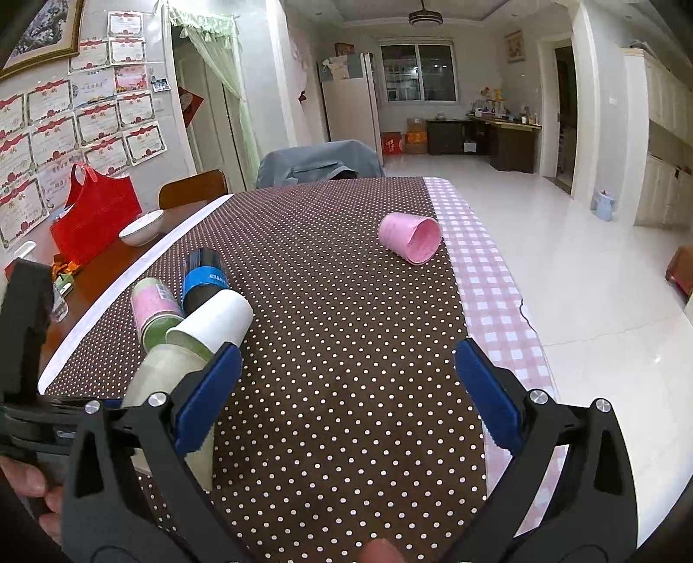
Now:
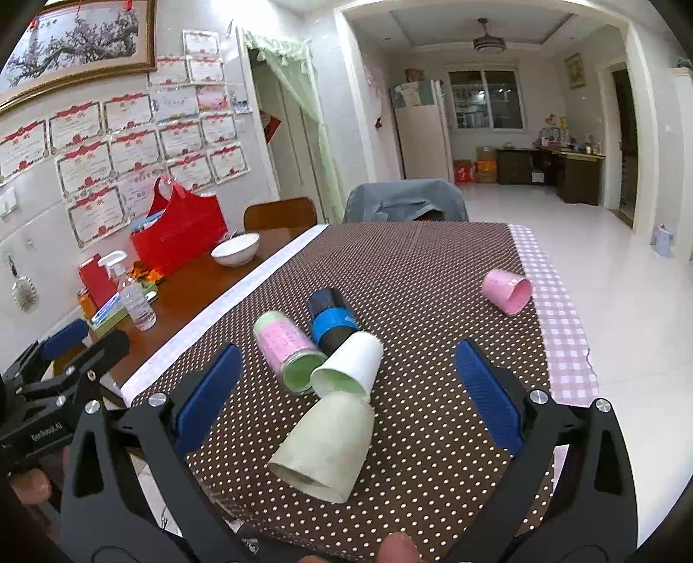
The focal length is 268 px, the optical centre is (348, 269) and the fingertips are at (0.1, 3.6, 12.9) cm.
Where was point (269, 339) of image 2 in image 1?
[137, 306]
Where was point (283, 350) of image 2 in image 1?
[144, 315]
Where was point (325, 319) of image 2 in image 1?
[192, 278]
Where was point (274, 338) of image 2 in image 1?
[141, 305]
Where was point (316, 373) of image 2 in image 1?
[168, 336]
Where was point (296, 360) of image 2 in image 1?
[154, 323]
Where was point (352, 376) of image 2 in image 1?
[195, 336]
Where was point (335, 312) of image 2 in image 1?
[201, 270]
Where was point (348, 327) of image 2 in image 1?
[213, 285]
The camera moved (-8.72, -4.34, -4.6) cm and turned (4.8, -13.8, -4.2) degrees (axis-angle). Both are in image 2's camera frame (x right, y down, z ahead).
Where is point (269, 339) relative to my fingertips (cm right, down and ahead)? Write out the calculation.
Match in image 1: (137, 306)
Lens distortion: too large to triangulate
Depth: about 34.6 cm
Right of the camera: about -10.7 cm
Down from the camera: about 9.6 cm
From the fingertips = (right, down, depth) - fingertips = (-10.7, 9.6, 34.6) - (0.1, 3.6, 12.9) = (-10.8, 6.0, 21.7) cm
Between the fingers? no
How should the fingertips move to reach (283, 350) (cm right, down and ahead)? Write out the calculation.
Match in image 1: (144, 315)
Lens distortion: too large to triangulate
Depth: about 31.8 cm
Right of the camera: about -8.0 cm
Down from the camera: about 10.2 cm
From the fingertips = (right, down, depth) - fingertips = (-8.0, 10.2, 31.8) - (0.1, 3.6, 12.9) = (-8.1, 6.6, 18.9) cm
Between the fingers? no
